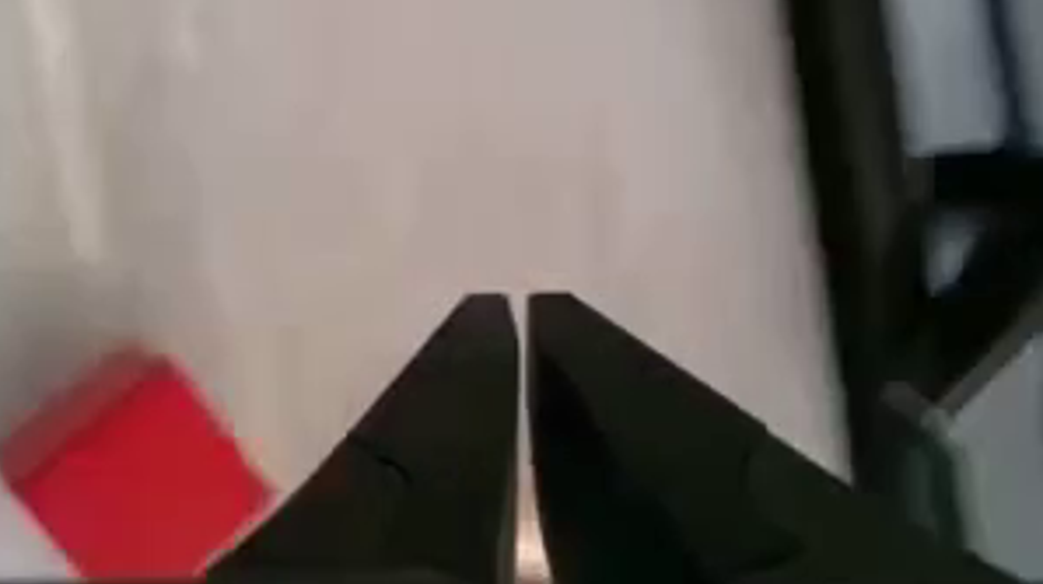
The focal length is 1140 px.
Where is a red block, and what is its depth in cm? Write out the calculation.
Location: (131, 470)
Endpoints: (54, 537), (214, 417)
Size in the image = sqrt((214 - 54)**2 + (537 - 417)**2) = 200 px
Physical size ~ 3.1 cm
Depth = focal length * physical size / size in the image = 1140 * 3.1 / 200 = 17.7 cm
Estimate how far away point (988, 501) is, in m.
0.28
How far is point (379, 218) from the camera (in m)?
0.23
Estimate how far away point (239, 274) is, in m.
0.21
